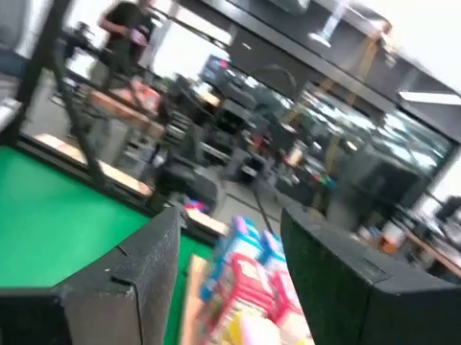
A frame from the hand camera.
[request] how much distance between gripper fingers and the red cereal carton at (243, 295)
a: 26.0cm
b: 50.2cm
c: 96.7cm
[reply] a: 26.0cm
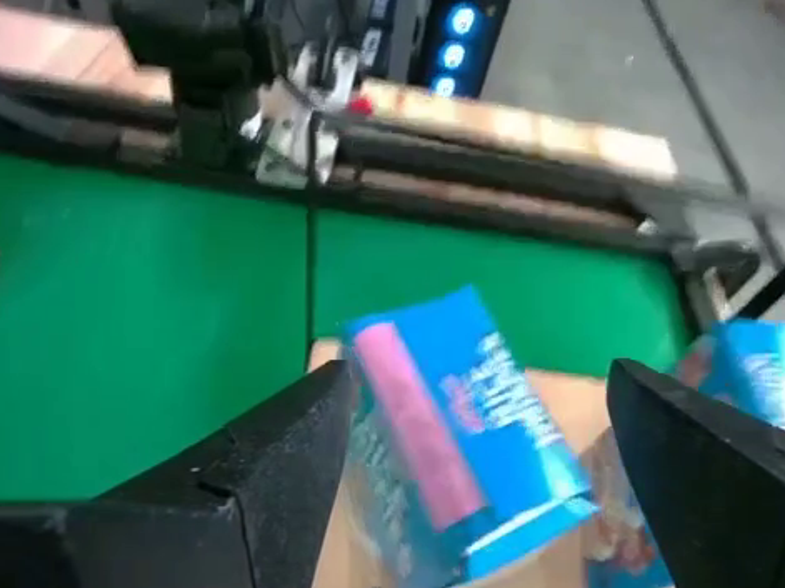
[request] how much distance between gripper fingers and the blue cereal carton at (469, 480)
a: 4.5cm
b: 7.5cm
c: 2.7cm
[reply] c: 2.7cm
